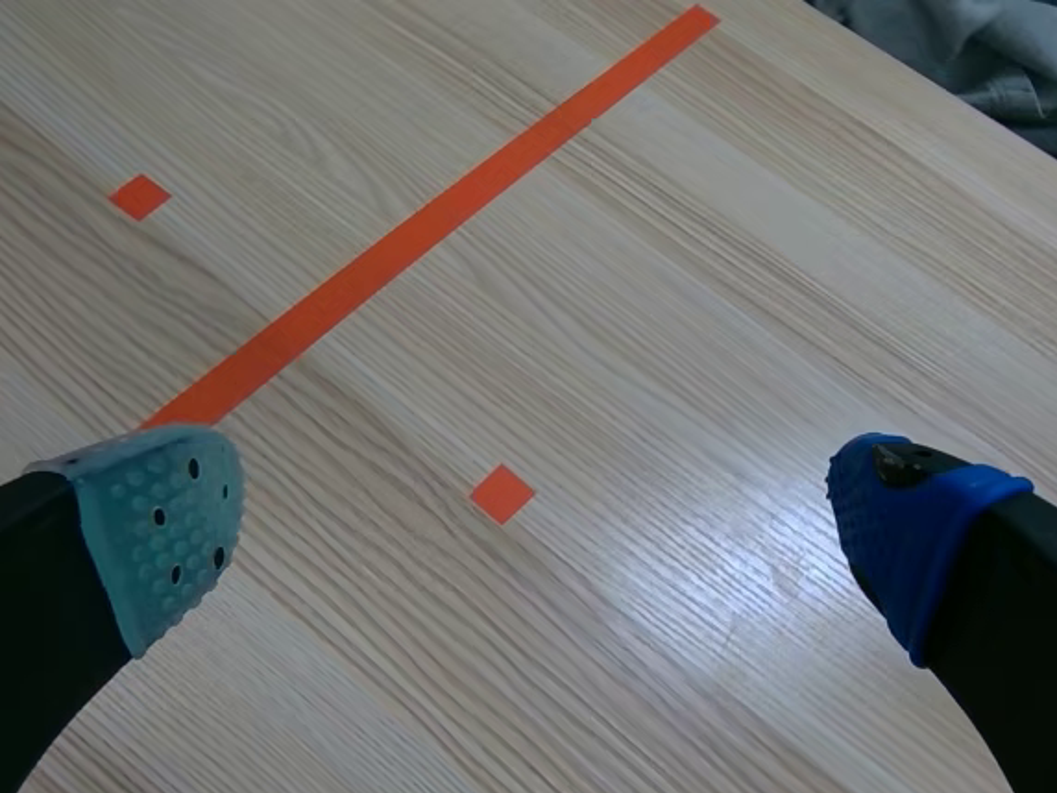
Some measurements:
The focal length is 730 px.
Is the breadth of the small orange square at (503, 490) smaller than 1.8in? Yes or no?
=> Yes.
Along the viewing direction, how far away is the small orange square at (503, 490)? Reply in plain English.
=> About 12.1in.
